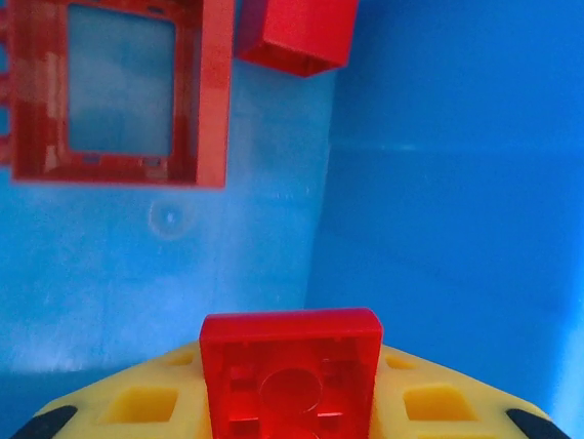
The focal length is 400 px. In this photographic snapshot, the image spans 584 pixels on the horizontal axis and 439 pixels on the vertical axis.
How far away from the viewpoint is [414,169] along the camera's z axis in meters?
0.128

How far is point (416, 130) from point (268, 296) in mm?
92

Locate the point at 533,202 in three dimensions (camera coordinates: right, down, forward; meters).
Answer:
(0.056, -0.004, 0.094)

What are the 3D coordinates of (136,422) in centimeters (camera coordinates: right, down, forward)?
(-2.5, 3.2, 6.4)

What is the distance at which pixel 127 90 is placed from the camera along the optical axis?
0.135 meters

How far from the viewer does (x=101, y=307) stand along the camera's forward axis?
14.6cm

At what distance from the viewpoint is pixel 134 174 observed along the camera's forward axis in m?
0.136

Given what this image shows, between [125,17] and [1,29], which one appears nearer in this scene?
[1,29]

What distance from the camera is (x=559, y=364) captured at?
8.6 cm

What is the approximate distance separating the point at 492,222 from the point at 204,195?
10.0cm

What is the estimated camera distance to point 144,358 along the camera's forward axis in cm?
15.7

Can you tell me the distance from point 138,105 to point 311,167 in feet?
0.237

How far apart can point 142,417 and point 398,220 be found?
3.79 inches

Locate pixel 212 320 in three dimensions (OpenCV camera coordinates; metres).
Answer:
(-0.013, 0.017, 0.066)

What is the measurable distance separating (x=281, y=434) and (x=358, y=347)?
0.071ft

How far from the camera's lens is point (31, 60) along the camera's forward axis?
11.6 cm

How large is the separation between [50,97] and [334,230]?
110mm

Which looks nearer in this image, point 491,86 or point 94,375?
point 491,86

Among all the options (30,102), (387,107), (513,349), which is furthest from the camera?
(387,107)

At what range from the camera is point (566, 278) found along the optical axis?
86 mm

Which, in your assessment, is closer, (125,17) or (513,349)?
(513,349)

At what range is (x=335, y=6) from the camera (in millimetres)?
131

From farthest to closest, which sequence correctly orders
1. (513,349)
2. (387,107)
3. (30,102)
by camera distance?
(387,107)
(30,102)
(513,349)
